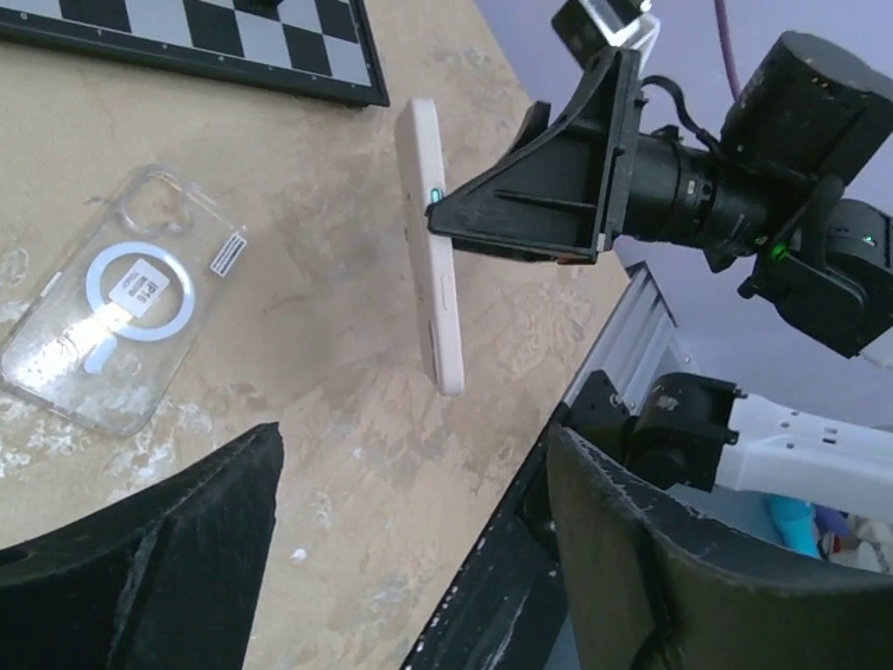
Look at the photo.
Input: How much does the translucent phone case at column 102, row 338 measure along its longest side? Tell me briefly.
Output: About 153 millimetres.
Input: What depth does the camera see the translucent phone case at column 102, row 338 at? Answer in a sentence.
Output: It's 314 millimetres away.
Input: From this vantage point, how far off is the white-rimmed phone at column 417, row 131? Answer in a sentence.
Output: It's about 281 millimetres away.
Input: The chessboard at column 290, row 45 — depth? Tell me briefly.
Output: Maybe 424 millimetres.
